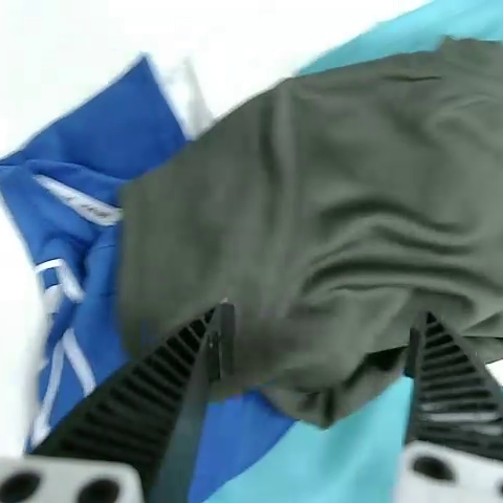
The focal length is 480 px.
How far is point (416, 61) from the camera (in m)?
0.214
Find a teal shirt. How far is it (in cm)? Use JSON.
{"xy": [364, 465], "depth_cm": 24.8}
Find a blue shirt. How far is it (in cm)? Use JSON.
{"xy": [82, 200], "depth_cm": 25.4}
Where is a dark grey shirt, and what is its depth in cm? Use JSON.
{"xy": [343, 210], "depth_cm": 22.4}
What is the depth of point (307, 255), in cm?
22.7
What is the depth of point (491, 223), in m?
0.214
